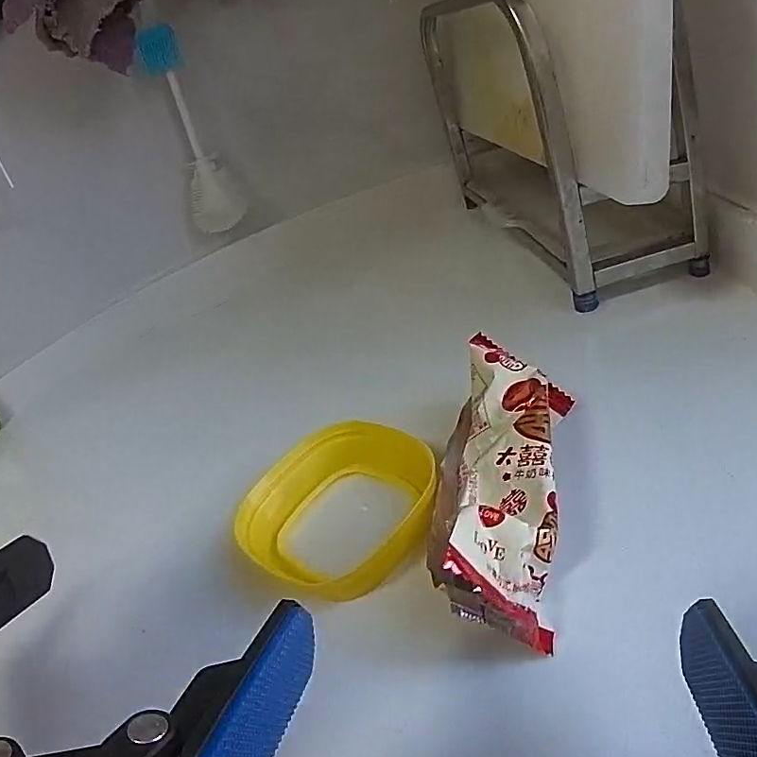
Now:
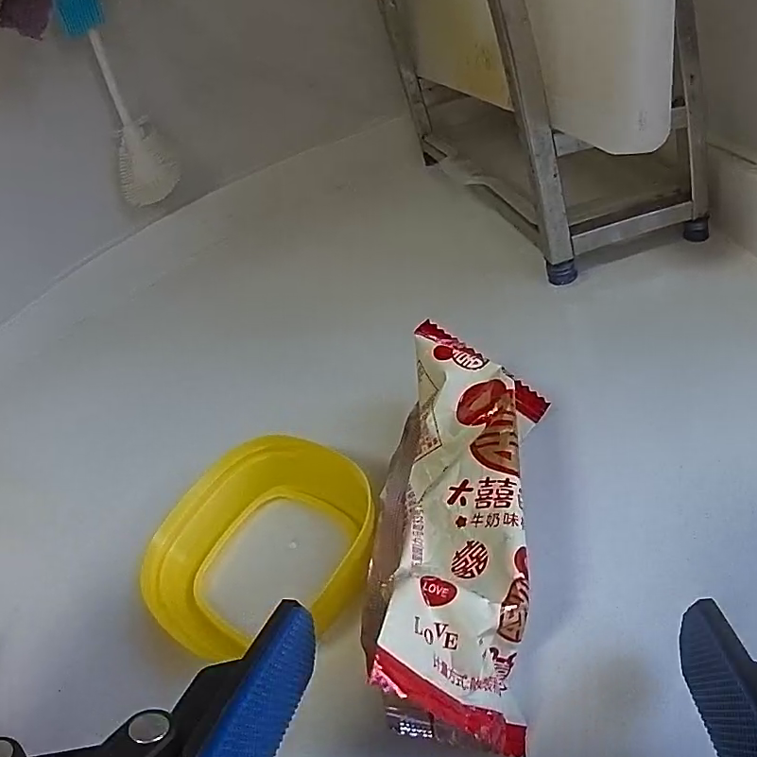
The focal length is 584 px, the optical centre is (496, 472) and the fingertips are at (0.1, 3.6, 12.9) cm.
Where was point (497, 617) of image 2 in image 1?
[534, 538]
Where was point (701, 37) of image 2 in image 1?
[700, 100]
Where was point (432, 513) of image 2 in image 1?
[483, 472]
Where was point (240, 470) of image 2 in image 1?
[322, 448]
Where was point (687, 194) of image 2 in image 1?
[691, 236]
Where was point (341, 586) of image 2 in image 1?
[405, 535]
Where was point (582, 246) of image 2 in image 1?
[603, 280]
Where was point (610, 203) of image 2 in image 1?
[627, 244]
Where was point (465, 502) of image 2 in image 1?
[509, 462]
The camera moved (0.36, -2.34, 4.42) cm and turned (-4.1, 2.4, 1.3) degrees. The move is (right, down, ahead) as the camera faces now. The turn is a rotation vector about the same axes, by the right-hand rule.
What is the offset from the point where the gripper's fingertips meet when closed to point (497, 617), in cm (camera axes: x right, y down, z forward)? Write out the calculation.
Same point in image 1: (534, 538)
Lens distortion: small
Corrected for the turn = (534, 538) rotated by (4.1, -2.4, -1.3) degrees = (510, 495)
Parallax in y = 495 - 617 = -122 px
Pixels from centre = 495 - 472 = 23 px
Depth = (focal length * move down - pixels from centre * move ahead) / parallax = (584 * (-2.34) - 23 * 4.42) / (-122) = (-1366.56 - 101.66) / (-122) = -1468.22 / (-122) = 12.0 cm
Right of the camera = (x - centre x) * depth / focal length = (497 - 496) * 12.0 / 584 = 0.0 cm
Down from the camera = (y - centre y) * depth / focal length = (617 - 472) * 12.0 / 584 = 3.0 cm
Offset = (right, down, depth) - fingertips = (0.0, 3.0, 12.0) - (0.1, 3.6, 12.9) = (-0.1, -0.6, -0.9) cm
Between the fingers? yes
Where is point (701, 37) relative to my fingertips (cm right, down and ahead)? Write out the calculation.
Same point in image 1: (700, 100)
Lens distortion: too large to triangulate
Depth by eye: about 17.6 cm
Right of the camera: about 8.3 cm
Down from the camera: about -17.6 cm
Offset = (right, down, depth) - fingertips = (8.3, -17.6, 17.6) - (0.1, 3.6, 12.9) = (8.2, -21.2, 4.7) cm
Between the fingers? no
